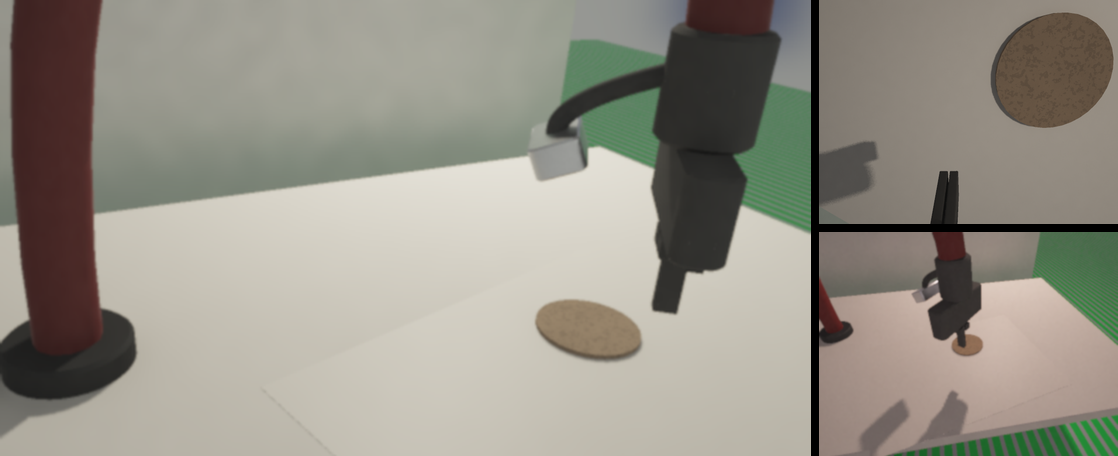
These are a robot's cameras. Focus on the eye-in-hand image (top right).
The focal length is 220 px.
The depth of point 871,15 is 147 mm.
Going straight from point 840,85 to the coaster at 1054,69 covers 162 mm.
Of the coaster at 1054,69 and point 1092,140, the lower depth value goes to the coaster at 1054,69.
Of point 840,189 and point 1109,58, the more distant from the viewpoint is point 840,189.
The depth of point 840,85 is 166 mm.
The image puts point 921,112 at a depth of 177 mm.
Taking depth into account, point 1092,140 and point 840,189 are 238 mm apart.
